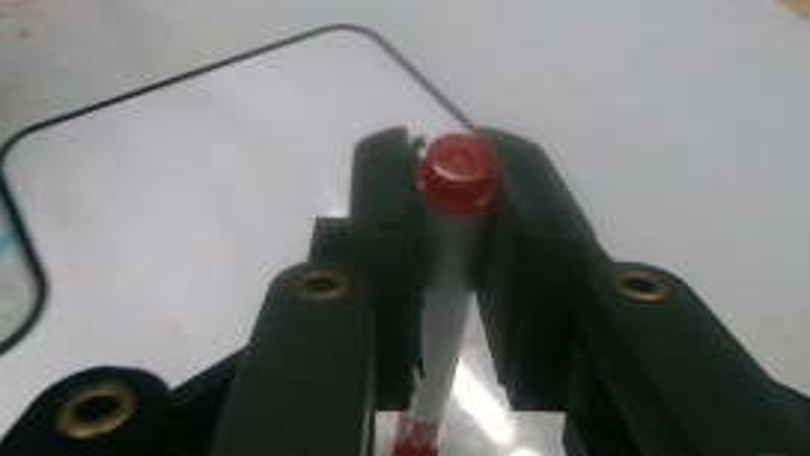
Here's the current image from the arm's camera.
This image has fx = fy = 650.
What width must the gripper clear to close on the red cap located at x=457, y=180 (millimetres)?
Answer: I'd say 11mm.
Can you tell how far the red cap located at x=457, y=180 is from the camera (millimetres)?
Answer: Approximately 87mm.
